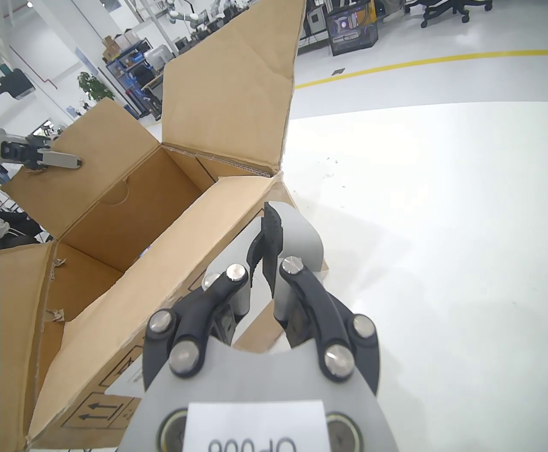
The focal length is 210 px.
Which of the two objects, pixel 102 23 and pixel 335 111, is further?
pixel 102 23

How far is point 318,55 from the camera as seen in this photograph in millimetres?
2558

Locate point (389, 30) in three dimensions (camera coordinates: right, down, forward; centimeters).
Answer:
(146.5, -221.8, 214.5)

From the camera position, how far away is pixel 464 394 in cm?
14.2

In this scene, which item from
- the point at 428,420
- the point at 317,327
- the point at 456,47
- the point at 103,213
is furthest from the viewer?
the point at 456,47

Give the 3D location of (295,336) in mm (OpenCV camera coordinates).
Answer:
(13, 46, 82)

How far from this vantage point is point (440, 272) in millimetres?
198

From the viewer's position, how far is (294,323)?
0.08 meters

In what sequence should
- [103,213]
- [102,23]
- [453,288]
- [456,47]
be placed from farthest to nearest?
[102,23] → [456,47] → [103,213] → [453,288]

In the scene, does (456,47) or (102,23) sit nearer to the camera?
(456,47)

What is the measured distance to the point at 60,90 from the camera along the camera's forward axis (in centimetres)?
497.9

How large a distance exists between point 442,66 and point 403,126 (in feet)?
5.89

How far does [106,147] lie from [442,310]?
0.49 m

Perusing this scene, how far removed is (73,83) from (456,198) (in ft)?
25.73

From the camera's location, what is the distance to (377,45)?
79.49 inches

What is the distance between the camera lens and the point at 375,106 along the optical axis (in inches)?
56.39

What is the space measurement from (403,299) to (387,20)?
11.975 ft

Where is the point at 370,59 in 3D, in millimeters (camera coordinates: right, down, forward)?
(1060, -1597, 1886)

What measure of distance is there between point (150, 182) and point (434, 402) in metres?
0.45

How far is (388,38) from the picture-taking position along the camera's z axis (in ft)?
6.62

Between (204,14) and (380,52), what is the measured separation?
3.84 meters

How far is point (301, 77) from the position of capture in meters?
2.35

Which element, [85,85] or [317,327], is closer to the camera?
[317,327]
